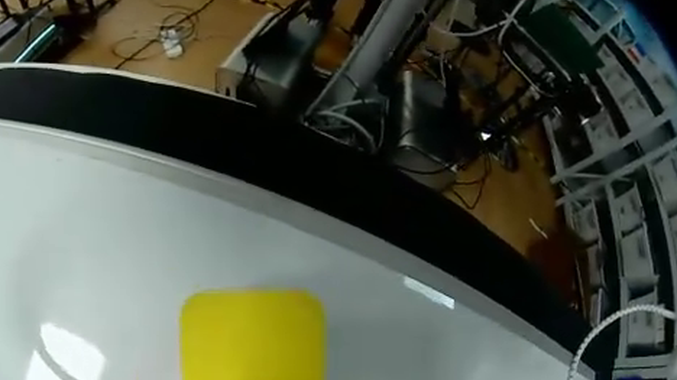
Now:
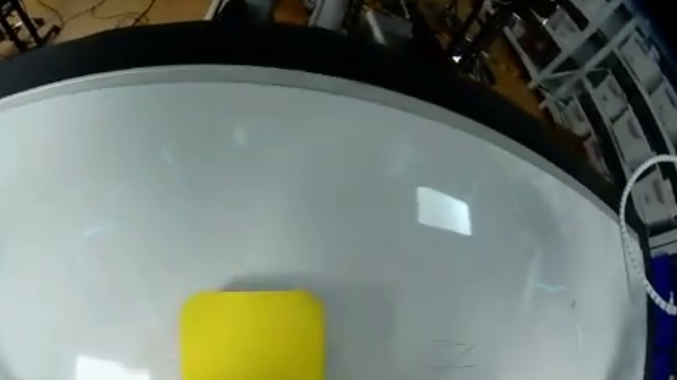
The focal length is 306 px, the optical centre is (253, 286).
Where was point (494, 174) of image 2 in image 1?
[398, 315]
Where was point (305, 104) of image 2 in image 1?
[213, 218]
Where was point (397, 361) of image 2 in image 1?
out of view
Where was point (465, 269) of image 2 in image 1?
out of view
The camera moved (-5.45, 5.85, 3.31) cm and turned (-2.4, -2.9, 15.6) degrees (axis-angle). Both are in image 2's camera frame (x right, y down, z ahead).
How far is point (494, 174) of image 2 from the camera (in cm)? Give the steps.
Same point in image 1: (398, 315)
Lens distortion: too large to triangulate
Depth by eye ≈ 14.4 cm
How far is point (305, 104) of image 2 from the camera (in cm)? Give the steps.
Same point in image 1: (213, 218)
Lens distortion: too large to triangulate
Depth by eye ≈ 14.4 cm
